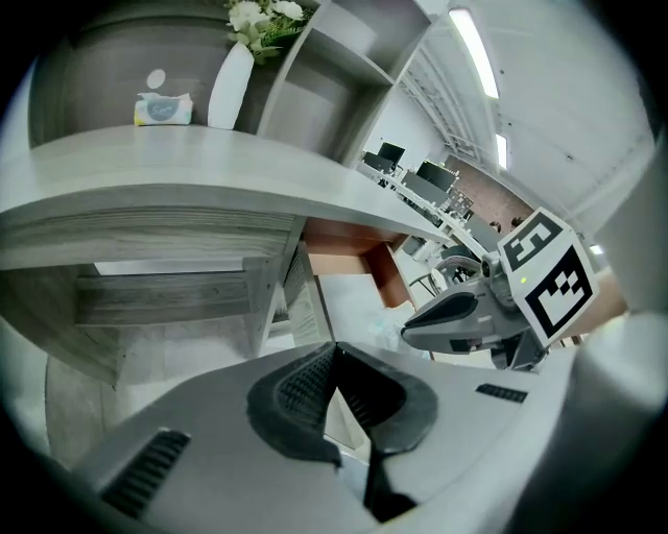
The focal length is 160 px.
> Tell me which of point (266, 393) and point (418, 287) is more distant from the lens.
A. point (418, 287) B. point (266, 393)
A
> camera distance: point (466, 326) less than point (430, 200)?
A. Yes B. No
A
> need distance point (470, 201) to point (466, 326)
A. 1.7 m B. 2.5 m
B
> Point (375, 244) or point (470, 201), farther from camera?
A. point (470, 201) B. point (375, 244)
A
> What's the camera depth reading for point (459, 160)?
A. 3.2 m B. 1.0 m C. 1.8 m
A
